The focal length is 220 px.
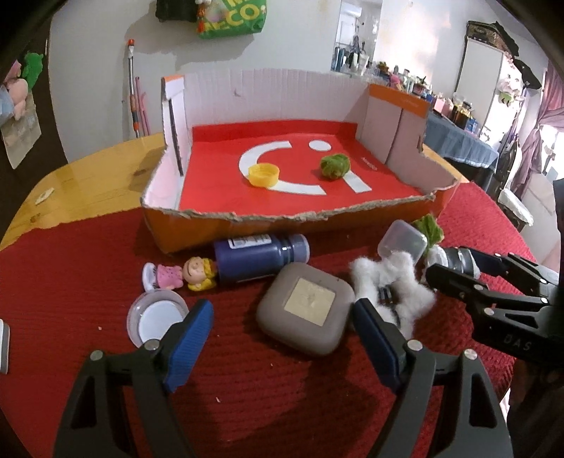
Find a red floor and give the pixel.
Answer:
[217,191]

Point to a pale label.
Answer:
[306,313]

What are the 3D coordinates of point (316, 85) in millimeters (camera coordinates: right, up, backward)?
(49, 230, -248)

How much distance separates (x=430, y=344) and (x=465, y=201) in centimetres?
27.2

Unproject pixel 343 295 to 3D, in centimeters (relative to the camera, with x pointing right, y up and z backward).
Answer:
(3.4, -2.9, -11.6)

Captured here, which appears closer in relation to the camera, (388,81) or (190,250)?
(190,250)

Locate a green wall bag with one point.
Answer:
(232, 17)

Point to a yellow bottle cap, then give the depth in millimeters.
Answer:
(263,174), 206 millimeters

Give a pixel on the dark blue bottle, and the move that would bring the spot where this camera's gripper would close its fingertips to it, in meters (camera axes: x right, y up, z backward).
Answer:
(261, 257), offset (-0.012, 0.027, 0.005)

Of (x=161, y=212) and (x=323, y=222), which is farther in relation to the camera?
(x=323, y=222)

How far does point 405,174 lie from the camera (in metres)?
0.239

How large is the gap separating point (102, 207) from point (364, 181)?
0.305 m

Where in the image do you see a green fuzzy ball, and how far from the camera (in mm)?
(335, 165), 210 mm

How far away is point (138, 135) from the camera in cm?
85.4

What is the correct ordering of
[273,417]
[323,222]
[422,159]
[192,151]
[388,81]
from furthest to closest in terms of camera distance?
[388,81]
[192,151]
[422,159]
[323,222]
[273,417]

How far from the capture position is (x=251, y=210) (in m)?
0.175

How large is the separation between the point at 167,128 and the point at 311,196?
15.4cm

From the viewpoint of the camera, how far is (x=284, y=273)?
12.3 centimetres

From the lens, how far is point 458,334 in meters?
0.114

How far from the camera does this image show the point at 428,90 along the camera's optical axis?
958mm

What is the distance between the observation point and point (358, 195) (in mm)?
204

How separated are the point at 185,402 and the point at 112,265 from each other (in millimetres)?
119

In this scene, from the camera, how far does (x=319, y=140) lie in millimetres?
296
